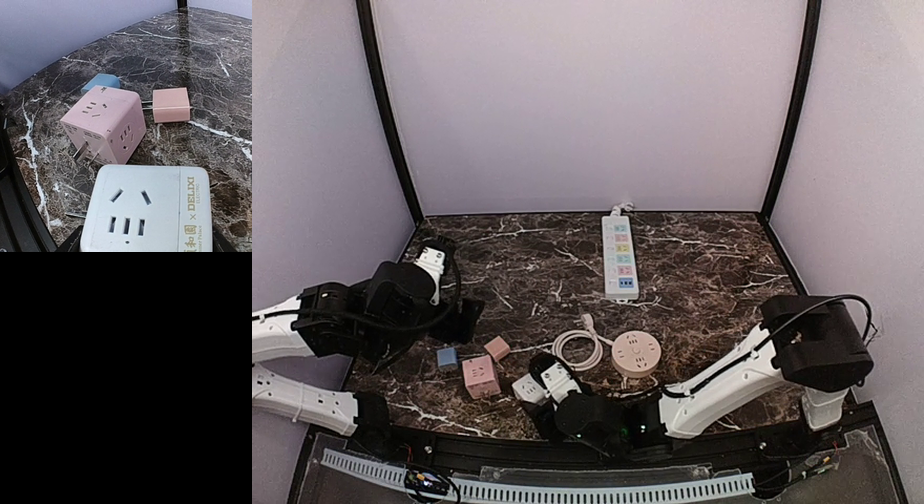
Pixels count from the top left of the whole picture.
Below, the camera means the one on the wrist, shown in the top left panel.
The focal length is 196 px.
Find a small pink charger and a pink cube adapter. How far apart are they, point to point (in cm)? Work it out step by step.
Small pink charger: at (171, 105), depth: about 21.5 cm
Pink cube adapter: at (103, 122), depth: about 16.3 cm
Difference in the image plane: about 6.9 cm
Depth difference = 21.5 - 16.3 = 5.2 cm
Total distance = sqrt(difference in the image plane^2 + depth difference^2) = sqrt(6.9^2 + 5.2^2) = 8.6 cm
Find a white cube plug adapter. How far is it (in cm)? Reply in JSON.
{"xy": [146, 217], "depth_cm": 8.0}
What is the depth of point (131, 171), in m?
0.098
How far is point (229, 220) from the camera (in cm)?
15.0
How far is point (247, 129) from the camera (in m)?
0.211
